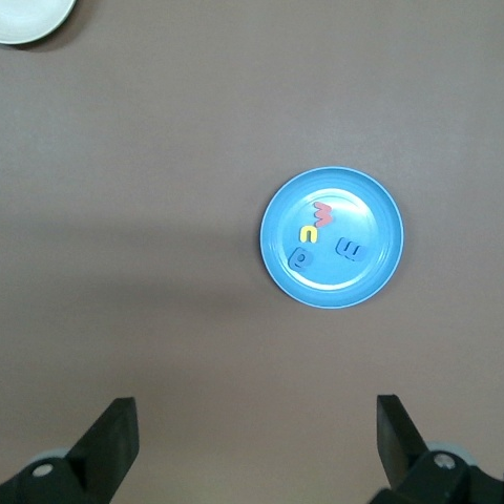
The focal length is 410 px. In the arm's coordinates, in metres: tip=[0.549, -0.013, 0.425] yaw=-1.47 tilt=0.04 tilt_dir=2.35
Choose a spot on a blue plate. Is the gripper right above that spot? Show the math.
Blue plate: pixel (332, 228)
Spot straight below the gripper: (284, 253)
Offset right in the picture ≈ 0.068 m
Offset up in the picture ≈ 0.034 m
Picture right, in the arm's axes = (cos(yaw), sin(yaw)) = (cos(-1.47), sin(-1.47)) = (0.101, -0.995)
Picture up, in the arm's axes = (-sin(yaw), cos(yaw)) = (0.995, 0.101)
Move = offset right × picture right + offset up × picture up = 0.068 × (0.101, -0.995) + 0.034 × (0.995, 0.101) = (0.041, -0.064) m
New position = tip + move = (0.549, -0.013) + (0.041, -0.064) = (0.590, -0.077) m
Distance to move = √(0.041² + (-0.064)²) = 0.076 m
Lined up (within 0.02 m)? 0.076 ≥ 0.02, so no
